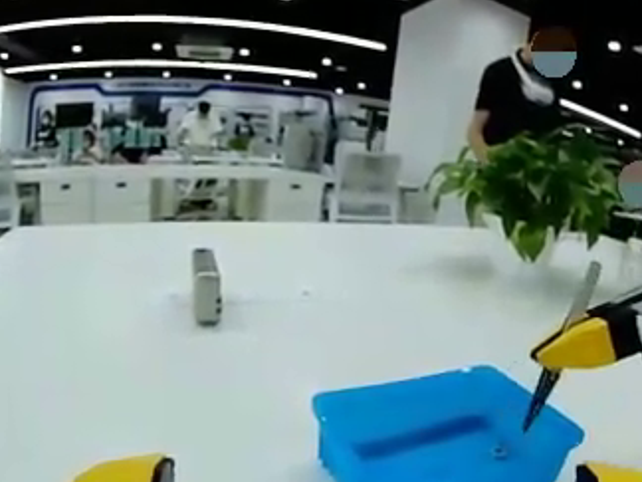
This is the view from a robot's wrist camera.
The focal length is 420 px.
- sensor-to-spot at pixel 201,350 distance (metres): 0.44
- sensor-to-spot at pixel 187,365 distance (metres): 0.40
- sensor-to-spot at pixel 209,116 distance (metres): 5.14
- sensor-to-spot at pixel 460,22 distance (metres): 2.87
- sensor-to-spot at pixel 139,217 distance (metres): 2.47
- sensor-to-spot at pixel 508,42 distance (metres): 2.98
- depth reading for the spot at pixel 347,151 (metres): 2.99
